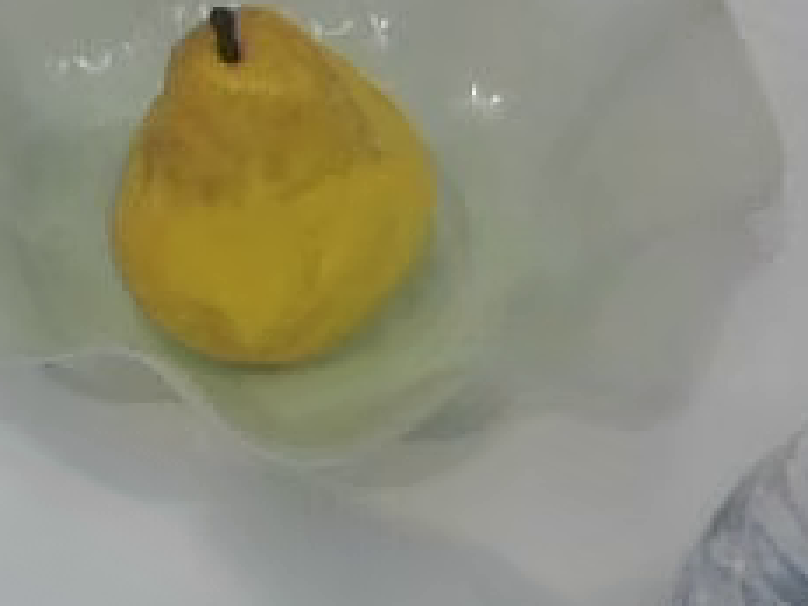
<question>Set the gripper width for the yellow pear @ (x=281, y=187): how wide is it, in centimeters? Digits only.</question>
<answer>6.5</answer>
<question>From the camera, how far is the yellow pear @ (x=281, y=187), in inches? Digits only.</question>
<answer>14.1</answer>
